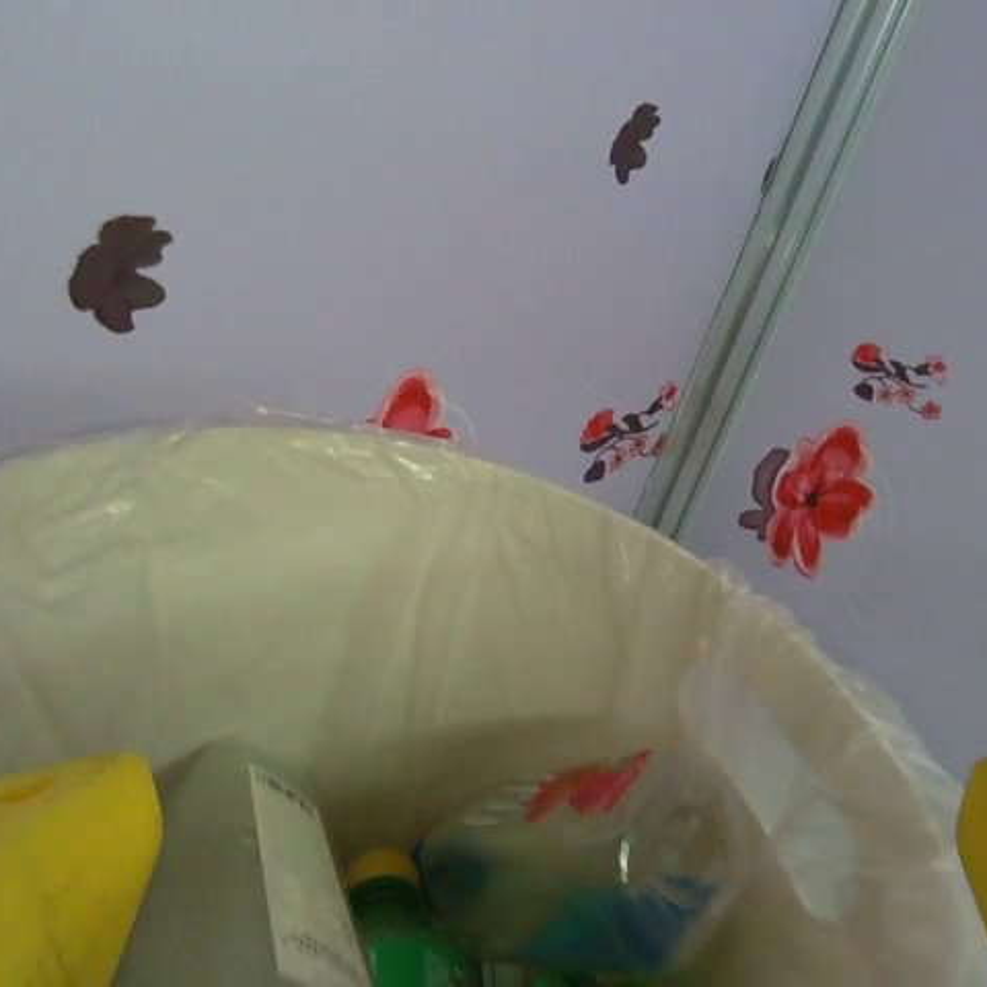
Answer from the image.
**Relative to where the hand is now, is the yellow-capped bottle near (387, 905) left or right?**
Pretty sure it's left.

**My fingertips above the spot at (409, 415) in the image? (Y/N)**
N.

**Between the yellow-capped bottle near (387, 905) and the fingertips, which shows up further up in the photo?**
In the photo, the fingertips appear further up.

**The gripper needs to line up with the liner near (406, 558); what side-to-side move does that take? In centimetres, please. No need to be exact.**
For the liner near (406, 558): 6 cm left.

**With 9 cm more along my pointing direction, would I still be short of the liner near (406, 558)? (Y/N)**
Y

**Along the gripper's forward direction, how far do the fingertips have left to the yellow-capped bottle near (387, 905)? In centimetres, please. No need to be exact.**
I'd say 11 cm.

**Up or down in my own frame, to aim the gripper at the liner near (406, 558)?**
You'd move down.

